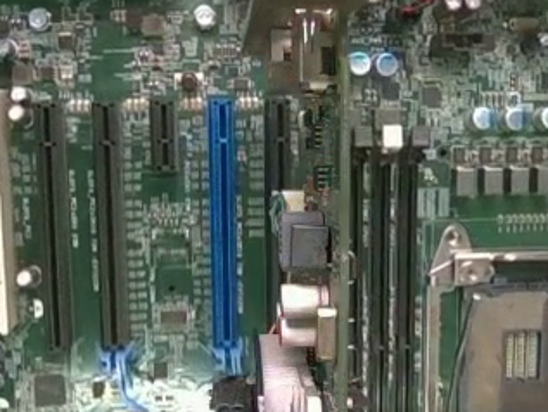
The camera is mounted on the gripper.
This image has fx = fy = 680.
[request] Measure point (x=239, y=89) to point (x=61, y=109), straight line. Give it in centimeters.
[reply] 6 cm.
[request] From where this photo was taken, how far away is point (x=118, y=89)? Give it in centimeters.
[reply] 24 cm.
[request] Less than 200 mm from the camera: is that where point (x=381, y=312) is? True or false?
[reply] False.
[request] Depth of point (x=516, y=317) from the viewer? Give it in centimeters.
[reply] 27 cm.
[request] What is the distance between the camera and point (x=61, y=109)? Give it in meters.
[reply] 0.24 m.
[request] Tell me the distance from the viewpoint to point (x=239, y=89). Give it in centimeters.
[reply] 25 cm.
